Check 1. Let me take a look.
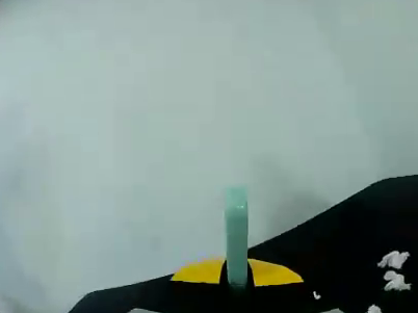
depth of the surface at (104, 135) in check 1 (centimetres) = 61
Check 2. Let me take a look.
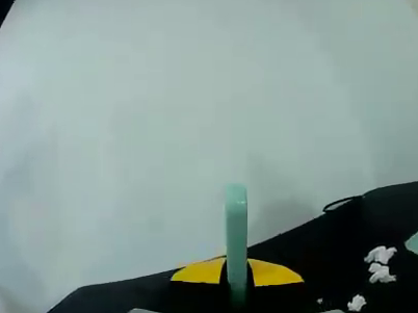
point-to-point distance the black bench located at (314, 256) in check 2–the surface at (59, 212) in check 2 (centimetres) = 73
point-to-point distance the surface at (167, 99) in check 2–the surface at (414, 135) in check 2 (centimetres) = 87
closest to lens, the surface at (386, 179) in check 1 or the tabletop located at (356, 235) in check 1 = tabletop located at (356, 235) in check 1
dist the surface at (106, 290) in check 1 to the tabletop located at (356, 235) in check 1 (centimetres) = 71
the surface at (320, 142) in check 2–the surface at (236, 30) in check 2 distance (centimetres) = 56
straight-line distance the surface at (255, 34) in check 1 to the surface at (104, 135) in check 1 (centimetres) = 63
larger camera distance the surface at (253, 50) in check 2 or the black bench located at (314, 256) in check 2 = surface at (253, 50) in check 2
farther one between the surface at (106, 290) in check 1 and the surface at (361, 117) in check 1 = surface at (361, 117) in check 1
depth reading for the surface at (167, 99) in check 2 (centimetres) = 69
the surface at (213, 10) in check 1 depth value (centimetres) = 70
